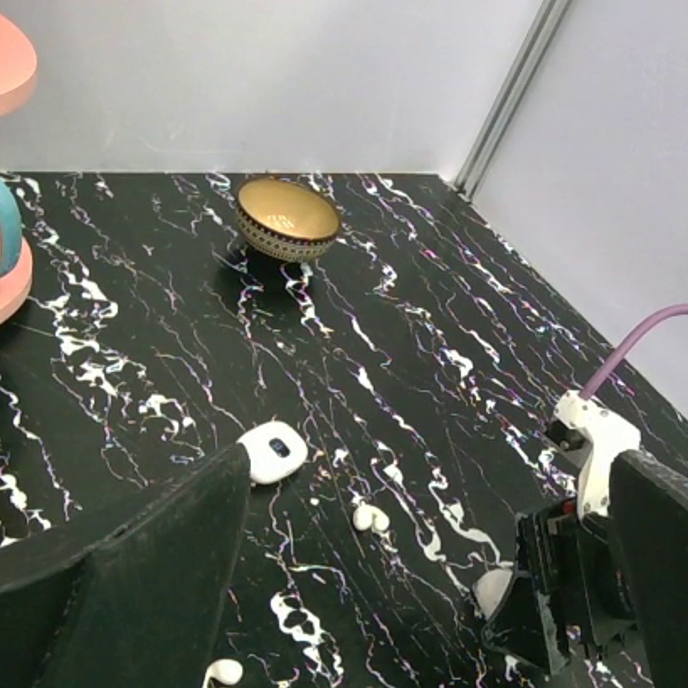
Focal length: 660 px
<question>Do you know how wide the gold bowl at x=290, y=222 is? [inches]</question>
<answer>approximately 4.0 in</answer>
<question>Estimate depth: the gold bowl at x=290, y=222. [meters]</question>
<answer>approximately 0.693 m</answer>
